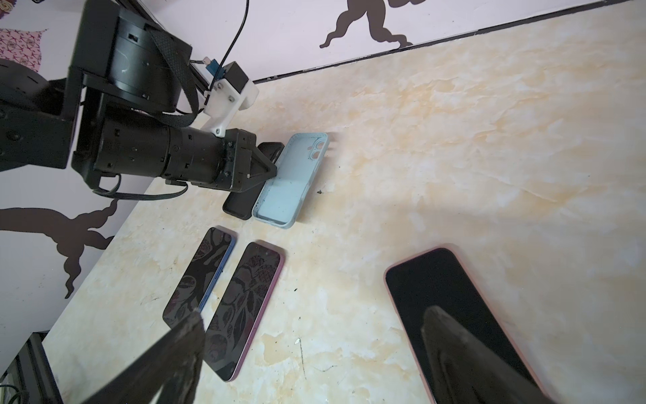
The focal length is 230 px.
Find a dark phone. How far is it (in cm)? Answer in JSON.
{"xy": [241, 307], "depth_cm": 29.4}
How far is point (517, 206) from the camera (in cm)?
22.1
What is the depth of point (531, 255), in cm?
19.9
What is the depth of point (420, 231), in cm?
25.1
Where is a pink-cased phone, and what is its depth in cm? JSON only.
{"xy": [452, 247], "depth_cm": 22.9}
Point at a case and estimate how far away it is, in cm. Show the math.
Position in the image: (277, 208)
Edges: (270, 224), (311, 133)
Size in the image = √((311 − 270)² + (224 − 133)²) = 100 px
Actual size ≈ 15.0 cm
Distance = focal length × actual size / size in the image = 230 × 15.0 / 100 = 34.5 cm
